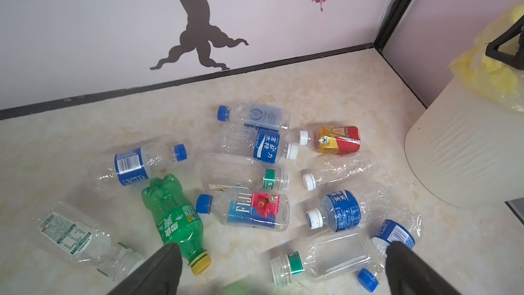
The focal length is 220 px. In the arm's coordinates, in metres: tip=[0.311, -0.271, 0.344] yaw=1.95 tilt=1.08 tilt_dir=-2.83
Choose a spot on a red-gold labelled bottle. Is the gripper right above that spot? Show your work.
Red-gold labelled bottle: at (337, 138)
Where the gripper would land: (256, 286)
Error right in the picture ≈ 0.160 m
Error up in the picture ≈ 0.246 m
Picture right, in the arm's axes = (cos(yaw), sin(yaw)) = (cos(1.95), sin(1.95)) = (-0.370, 0.929)
Picture up, in the arm's axes = (-sin(yaw), cos(yaw)) = (-0.929, -0.370)
Move = error right * picture right + error up * picture up = 0.160 * (-0.370, 0.929) + 0.246 * (-0.929, -0.370) = (-0.288, 0.058) m
Target = tip + move = (0.311, -0.271) + (-0.288, 0.058) = (0.023, -0.213) m
Length of the move = sqrt((-0.288)^2 + 0.058^2) = 0.294 m
Lined up (within 0.02 m)? 0.294 >= 0.02, so no
